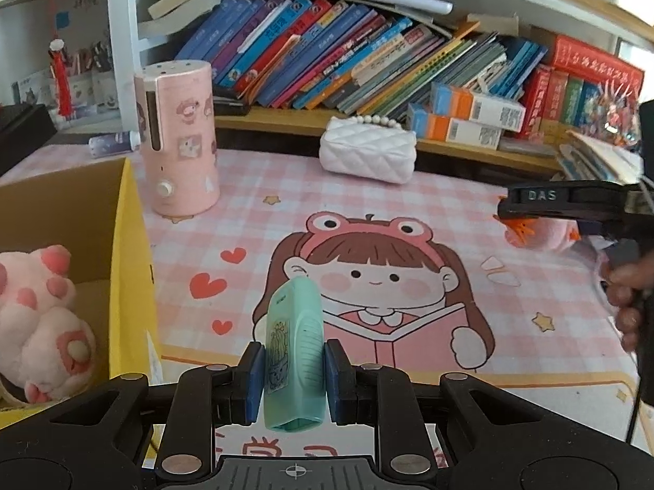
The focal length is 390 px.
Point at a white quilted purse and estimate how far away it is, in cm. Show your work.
Position in the image: (367, 151)
Edges: (321, 138), (416, 155)
Size in the image = √((416 − 321)² + (155 − 138)²) = 97 px
Real size ≈ 12.3 cm
Distance from the camera = focal length × real size ÷ size in the image = 390 × 12.3 ÷ 97 = 49.5 cm
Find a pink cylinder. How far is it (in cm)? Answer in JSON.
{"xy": [177, 136], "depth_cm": 36.6}
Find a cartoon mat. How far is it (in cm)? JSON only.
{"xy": [401, 219], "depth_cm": 44.3}
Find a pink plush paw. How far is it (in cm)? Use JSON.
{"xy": [27, 314], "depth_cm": 18.3}
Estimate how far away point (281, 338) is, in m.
0.138
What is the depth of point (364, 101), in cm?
58.7
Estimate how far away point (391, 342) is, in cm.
30.3
